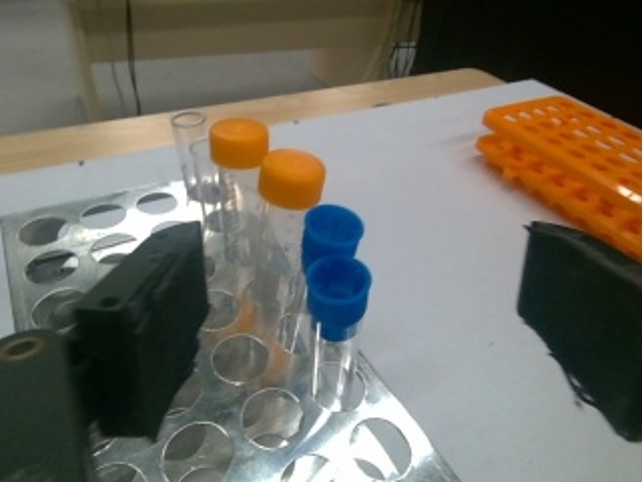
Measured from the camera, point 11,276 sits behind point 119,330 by 9.9 cm.
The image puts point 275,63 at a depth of 239.3 cm.
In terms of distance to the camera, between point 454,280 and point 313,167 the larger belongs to point 454,280.
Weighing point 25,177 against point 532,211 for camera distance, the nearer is point 25,177.
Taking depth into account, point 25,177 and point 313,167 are 28.6 cm apart.
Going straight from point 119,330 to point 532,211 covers 37.2 cm.
